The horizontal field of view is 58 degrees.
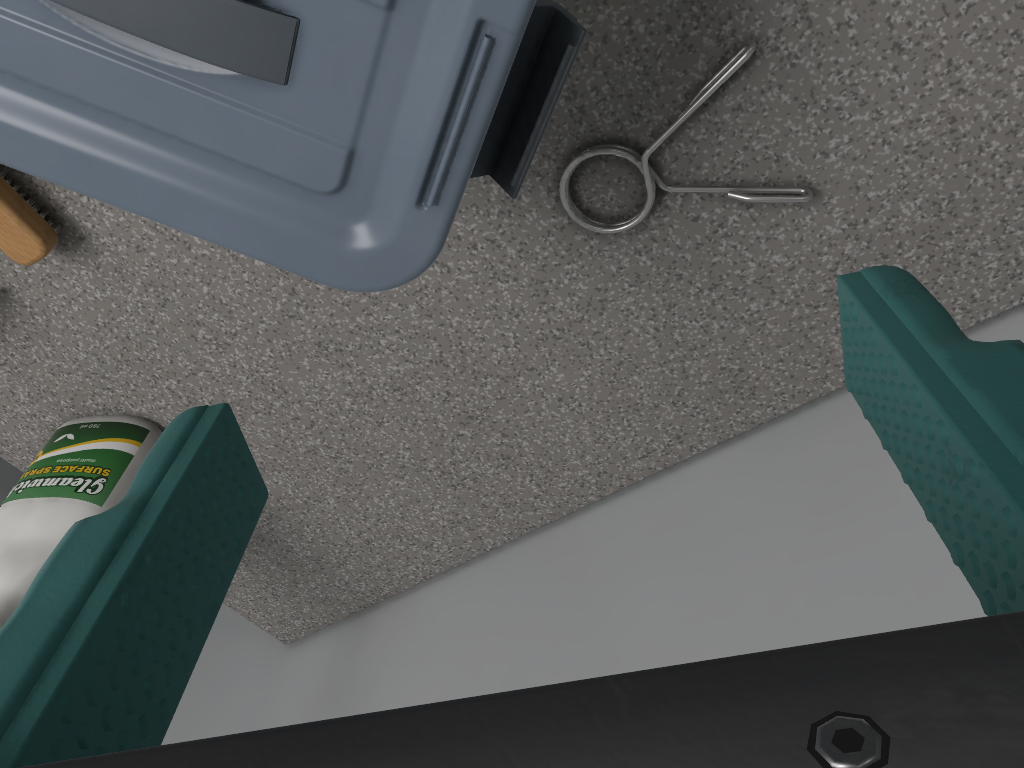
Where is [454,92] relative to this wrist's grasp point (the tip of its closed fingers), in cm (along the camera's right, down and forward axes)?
(-2.7, -11.9, 21.8)

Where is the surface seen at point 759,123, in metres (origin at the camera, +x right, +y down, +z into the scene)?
(0.147, -0.155, 0.546)

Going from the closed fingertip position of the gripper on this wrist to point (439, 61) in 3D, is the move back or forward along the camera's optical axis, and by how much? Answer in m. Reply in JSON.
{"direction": "forward", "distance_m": 0.211}

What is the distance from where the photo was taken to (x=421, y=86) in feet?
1.23

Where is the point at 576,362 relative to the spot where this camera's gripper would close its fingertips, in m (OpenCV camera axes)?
(0.045, -0.017, 0.534)

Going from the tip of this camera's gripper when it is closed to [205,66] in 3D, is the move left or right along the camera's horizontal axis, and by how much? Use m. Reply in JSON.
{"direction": "left", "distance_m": 0.132}

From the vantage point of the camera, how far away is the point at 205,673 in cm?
111.9

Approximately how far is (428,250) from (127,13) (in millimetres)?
154

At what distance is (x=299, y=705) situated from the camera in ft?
3.00

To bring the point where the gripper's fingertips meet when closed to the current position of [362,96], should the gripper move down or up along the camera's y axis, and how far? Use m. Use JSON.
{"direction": "up", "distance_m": 0.121}

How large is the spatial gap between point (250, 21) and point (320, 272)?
11.9cm

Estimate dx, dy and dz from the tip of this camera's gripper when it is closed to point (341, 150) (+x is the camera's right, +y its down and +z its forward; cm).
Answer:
(-7.7, -10.2, 24.5)

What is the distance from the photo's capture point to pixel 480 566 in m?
0.85

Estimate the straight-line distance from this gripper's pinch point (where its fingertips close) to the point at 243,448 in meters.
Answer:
0.05

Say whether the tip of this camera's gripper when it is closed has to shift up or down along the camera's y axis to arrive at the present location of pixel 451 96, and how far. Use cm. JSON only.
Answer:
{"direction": "up", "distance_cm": 11.8}

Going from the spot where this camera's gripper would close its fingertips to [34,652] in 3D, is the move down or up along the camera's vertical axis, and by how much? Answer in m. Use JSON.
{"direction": "down", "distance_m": 0.029}

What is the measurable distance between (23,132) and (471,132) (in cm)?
20.4

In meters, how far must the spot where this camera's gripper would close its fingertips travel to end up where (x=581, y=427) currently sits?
0.58

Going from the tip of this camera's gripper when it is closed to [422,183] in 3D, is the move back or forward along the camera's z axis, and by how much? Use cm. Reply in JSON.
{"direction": "forward", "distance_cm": 24.7}

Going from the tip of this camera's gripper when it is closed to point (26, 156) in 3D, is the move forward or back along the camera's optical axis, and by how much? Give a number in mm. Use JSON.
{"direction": "forward", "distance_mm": 267}
